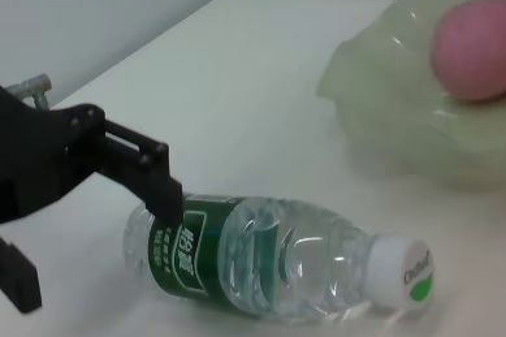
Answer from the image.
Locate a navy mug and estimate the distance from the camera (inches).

This image doesn't seem to have a navy mug in it.

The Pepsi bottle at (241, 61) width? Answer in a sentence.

I don't see the Pepsi bottle anywhere in the frame.

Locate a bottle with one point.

(284, 258)

